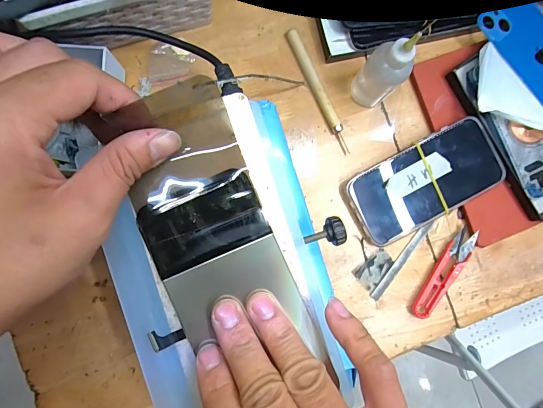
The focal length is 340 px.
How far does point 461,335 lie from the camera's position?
652 mm

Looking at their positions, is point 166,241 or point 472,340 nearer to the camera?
point 166,241

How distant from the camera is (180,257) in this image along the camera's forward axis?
18.8 centimetres

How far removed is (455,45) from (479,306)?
26.6cm

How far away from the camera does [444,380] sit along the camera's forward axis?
1048mm

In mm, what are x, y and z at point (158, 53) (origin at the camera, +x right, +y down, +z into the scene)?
(-103, -137, 312)

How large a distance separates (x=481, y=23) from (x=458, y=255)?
22.4 cm

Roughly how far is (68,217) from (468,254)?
13.57 inches

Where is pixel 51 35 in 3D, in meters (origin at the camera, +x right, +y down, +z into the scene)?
(-0.168, -0.128, 0.261)

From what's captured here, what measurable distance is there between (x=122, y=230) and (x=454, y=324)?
12.91 inches

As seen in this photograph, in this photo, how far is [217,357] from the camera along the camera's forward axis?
18.1 centimetres

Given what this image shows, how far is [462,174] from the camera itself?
1.082ft

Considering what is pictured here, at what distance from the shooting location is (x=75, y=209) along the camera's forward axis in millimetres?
147

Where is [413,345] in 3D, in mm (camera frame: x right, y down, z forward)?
(142, 141, 341)

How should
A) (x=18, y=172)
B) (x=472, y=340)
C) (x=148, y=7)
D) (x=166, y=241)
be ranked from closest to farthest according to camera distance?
(x=18, y=172), (x=166, y=241), (x=148, y=7), (x=472, y=340)

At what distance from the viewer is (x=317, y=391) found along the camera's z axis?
158 millimetres

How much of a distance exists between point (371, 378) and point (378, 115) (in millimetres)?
261

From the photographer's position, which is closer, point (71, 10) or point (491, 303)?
point (71, 10)

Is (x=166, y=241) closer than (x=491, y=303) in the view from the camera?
Yes

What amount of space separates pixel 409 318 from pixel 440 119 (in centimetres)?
20.0

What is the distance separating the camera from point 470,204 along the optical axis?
0.339m

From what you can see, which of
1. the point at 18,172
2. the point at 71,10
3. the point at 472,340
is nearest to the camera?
the point at 18,172

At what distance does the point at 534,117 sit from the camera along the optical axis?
1.060ft
